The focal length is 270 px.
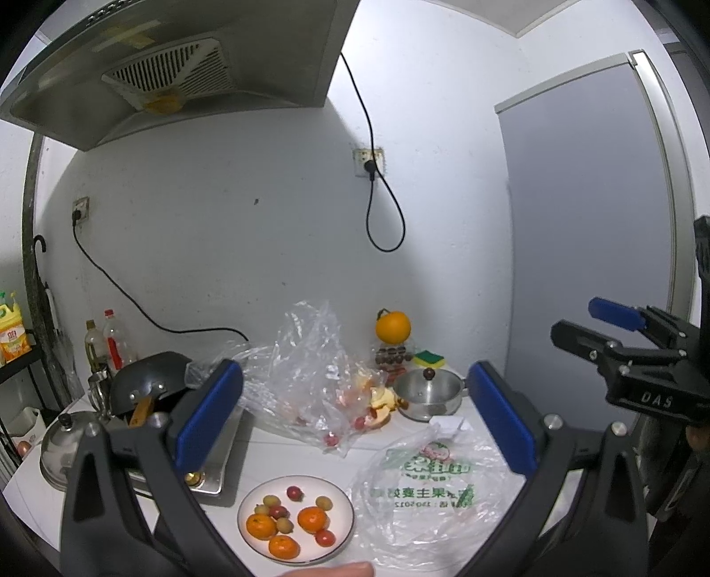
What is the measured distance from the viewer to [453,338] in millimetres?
899

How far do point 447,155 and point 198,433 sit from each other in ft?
3.15

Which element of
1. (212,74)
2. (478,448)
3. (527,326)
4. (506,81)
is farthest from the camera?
(506,81)

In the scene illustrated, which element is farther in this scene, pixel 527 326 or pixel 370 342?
pixel 370 342

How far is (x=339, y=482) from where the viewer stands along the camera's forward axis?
1.285ft

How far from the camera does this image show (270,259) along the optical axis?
0.73 m

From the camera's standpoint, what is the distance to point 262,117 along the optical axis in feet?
2.17

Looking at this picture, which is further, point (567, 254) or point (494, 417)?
point (567, 254)

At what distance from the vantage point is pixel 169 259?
2.169 ft

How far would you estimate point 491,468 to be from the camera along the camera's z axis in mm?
356

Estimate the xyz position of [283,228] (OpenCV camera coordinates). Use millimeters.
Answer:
(-193, -161, 727)

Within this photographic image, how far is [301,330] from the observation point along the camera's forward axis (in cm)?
53.3

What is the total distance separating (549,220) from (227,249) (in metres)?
0.85

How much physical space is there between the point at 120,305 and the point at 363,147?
2.997 ft

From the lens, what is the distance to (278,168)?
2.294 ft

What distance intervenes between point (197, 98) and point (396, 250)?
782 mm

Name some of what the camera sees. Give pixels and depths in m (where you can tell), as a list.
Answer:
- crumpled clear bag [310, 377]
- large orange [392, 327]: 0.701 m
- grey door [590, 222]
- white plate [341, 528]
- steel lid [66, 448]

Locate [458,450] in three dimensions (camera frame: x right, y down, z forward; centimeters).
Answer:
(19.6, 30.2, 40.8)
